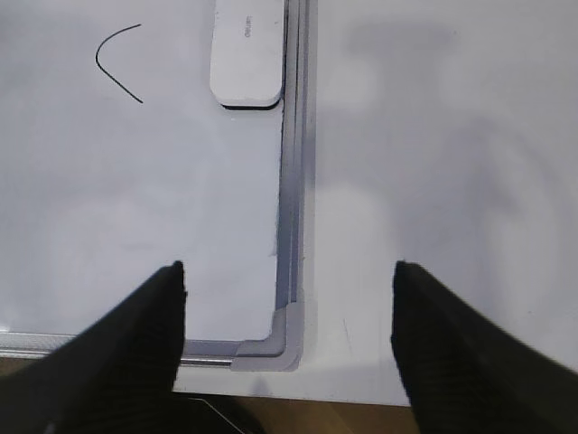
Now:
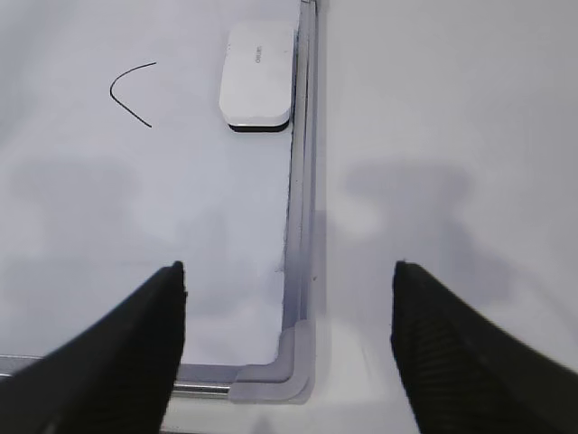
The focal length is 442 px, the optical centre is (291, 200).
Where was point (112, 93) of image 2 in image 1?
[98, 61]
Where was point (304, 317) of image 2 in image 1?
[295, 300]
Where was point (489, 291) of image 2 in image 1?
[457, 272]
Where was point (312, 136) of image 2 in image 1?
[302, 114]
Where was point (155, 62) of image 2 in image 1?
[141, 24]
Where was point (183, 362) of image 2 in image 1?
[190, 337]
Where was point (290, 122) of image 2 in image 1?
[281, 100]
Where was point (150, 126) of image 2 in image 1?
[141, 101]
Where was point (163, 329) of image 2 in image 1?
on the gripper
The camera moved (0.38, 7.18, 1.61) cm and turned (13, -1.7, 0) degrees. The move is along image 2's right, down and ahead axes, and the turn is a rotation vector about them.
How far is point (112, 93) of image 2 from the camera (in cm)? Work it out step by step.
In image 1: (98, 61)
Lens distortion: small
Without the rotation = (98, 61) rotated by (-13, 1.7, 0) degrees = (121, 167)
Shift in y = 167 - 93 = 74 px
Pixels from centre = 167 - 200 = -33 px
Depth = (focal length × move down - pixels from centre × move ahead) / shift = (442 × 7.18 - (-33) × 1.61) / 74 = (3173.56 - (-53.13)) / 74 = 3226.69 / 74 = 43.6 cm
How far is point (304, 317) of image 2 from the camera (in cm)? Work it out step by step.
In image 1: (295, 300)
Lens distortion: small
Without the rotation = (295, 300) rotated by (-13, 1.7, 0) degrees = (309, 413)
Shift in y = 413 - 317 = 96 px
Pixels from centre = 413 - 200 = 213 px
Depth = (focal length × move down - pixels from centre × move ahead) / shift = (442 × 7.18 - 213 × 1.61) / 96 = (3173.56 - 342.93) / 96 = 2830.63 / 96 = 29.5 cm
